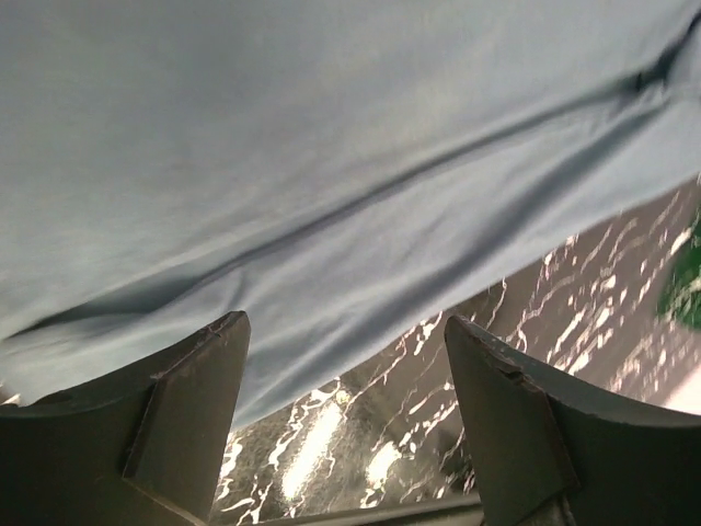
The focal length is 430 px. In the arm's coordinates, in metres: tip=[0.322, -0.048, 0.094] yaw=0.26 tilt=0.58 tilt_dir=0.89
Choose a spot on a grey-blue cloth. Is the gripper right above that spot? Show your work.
Grey-blue cloth: at (330, 169)
Spot straight below the gripper: (271, 231)
Error right in the image ≈ 0.031 m
Error up in the image ≈ 0.027 m
Image right, in the arm's axes = (cos(yaw), sin(yaw)) = (cos(0.26), sin(0.26)) = (0.966, 0.257)
Image up, in the arm's axes = (-sin(yaw), cos(yaw)) = (-0.257, 0.966)
Move = error right * image right + error up * image up = 0.031 * (0.966, 0.257) + 0.027 * (-0.257, 0.966) = (0.023, 0.034) m
Target = tip + move = (0.322, -0.048) + (0.023, 0.034) = (0.345, -0.014) m
Length of the move = sqrt(0.023^2 + 0.034^2) = 0.041 m
Lined up (within 0.02 m)? 0.041 >= 0.02, so no
